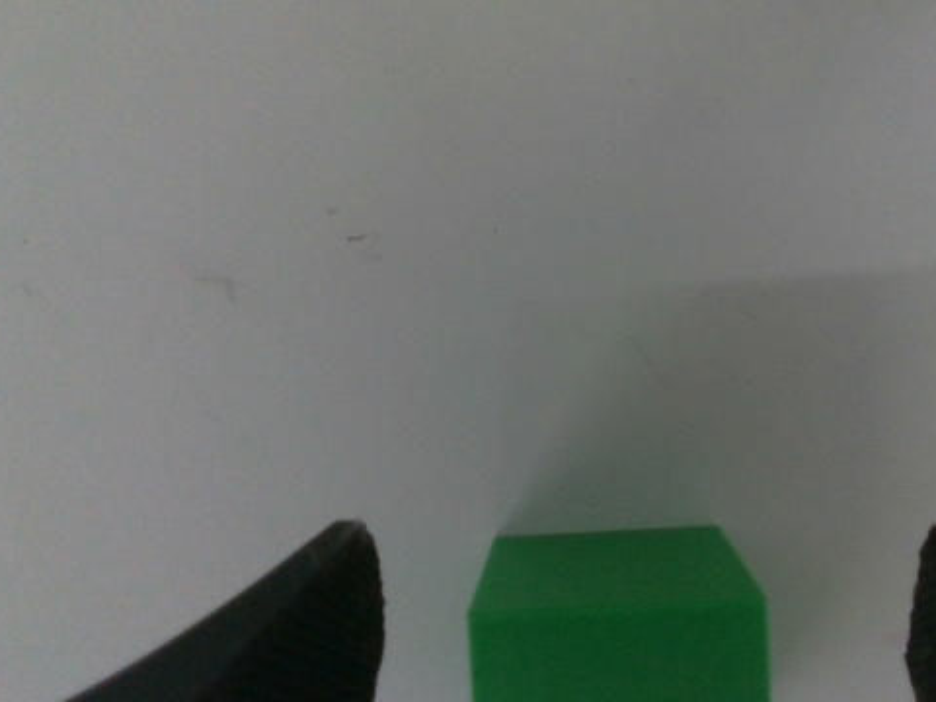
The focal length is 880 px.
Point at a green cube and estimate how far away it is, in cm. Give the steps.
Pixel: (615, 613)
Endpoints: (468, 614), (765, 614)
Apparent span = 765 - 468 = 297 px
True span ≈ 5.2 cm
Depth = focal length × true span / apparent span = 880 × 5.2 / 297 = 15.4 cm
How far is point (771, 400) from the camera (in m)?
0.192
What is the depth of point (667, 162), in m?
0.191
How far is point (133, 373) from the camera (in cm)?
18.9
